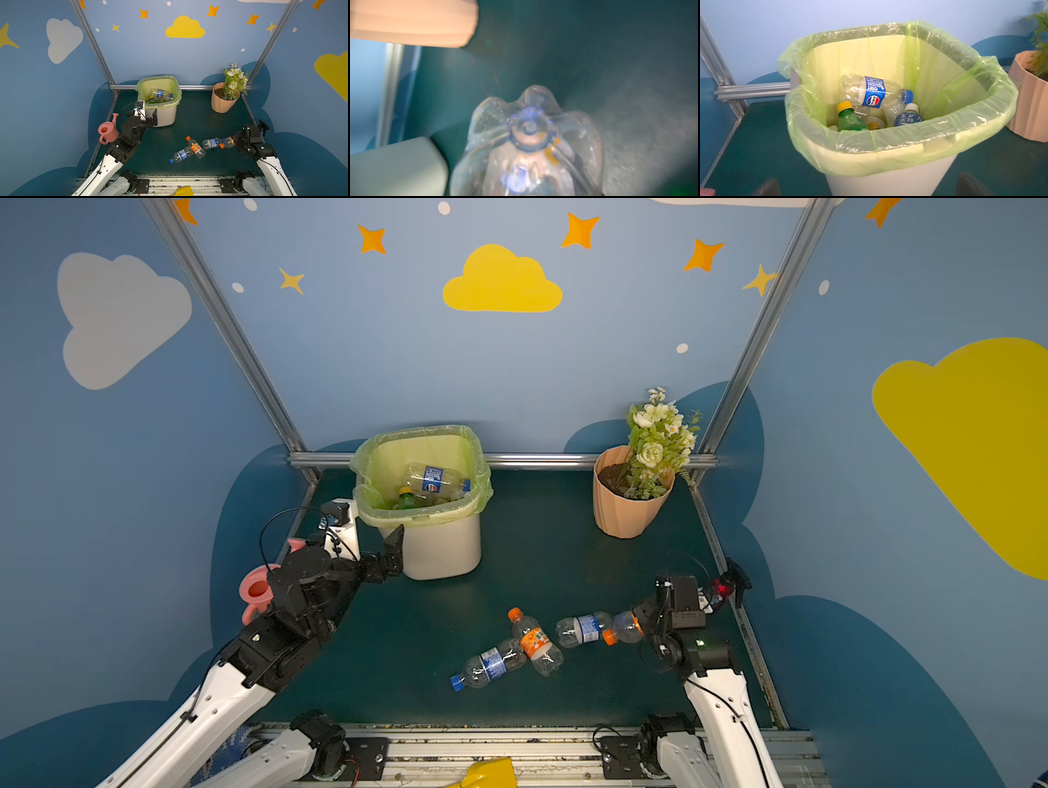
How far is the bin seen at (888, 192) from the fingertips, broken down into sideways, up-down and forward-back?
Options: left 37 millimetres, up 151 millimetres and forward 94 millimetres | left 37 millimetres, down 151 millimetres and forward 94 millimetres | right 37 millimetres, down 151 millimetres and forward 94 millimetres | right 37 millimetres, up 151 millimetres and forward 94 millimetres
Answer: right 37 millimetres, down 151 millimetres and forward 94 millimetres
